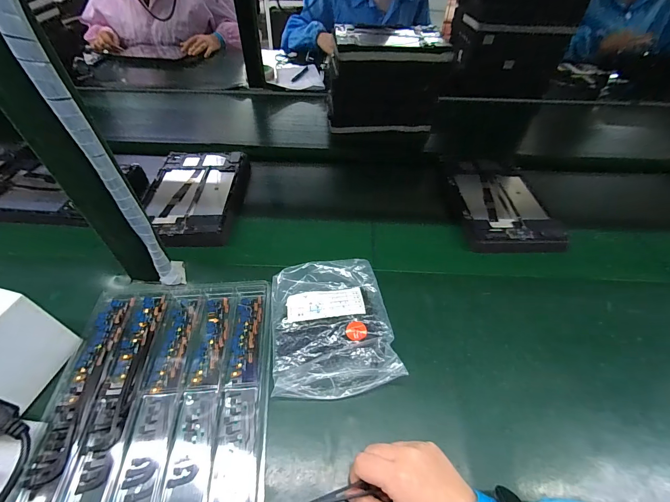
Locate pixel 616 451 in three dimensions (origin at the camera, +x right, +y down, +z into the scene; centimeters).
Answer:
(28.4, 20.2, 31.4)

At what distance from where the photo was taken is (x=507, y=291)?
441 millimetres

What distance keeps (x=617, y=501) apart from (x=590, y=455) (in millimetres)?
36

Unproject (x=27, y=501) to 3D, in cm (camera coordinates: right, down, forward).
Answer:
(-27.7, 22.6, 28.1)

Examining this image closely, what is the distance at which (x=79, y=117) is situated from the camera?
270 mm

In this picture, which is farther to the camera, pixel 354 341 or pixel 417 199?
pixel 417 199

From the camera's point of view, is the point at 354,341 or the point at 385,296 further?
the point at 385,296

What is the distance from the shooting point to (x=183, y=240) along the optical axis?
483mm

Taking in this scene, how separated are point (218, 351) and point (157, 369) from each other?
67mm

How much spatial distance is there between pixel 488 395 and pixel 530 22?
36.07 inches

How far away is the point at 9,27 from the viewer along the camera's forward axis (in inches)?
8.61

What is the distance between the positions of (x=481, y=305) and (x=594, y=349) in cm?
13.6

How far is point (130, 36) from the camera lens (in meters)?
1.18

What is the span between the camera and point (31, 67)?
23.4cm

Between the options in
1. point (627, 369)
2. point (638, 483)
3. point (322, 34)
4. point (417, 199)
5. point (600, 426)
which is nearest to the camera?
point (638, 483)

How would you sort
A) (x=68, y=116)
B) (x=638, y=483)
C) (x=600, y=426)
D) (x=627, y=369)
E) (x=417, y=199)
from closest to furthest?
(x=68, y=116) → (x=638, y=483) → (x=600, y=426) → (x=627, y=369) → (x=417, y=199)

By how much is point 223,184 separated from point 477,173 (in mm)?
486

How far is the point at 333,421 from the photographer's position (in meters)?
0.32

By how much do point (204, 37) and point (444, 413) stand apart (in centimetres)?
138.8

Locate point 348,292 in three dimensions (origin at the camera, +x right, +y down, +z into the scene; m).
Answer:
(0.018, 0.055, 0.413)

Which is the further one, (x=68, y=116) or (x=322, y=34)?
(x=322, y=34)

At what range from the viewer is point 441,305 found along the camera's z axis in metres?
0.42

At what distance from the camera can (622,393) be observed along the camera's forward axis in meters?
0.35
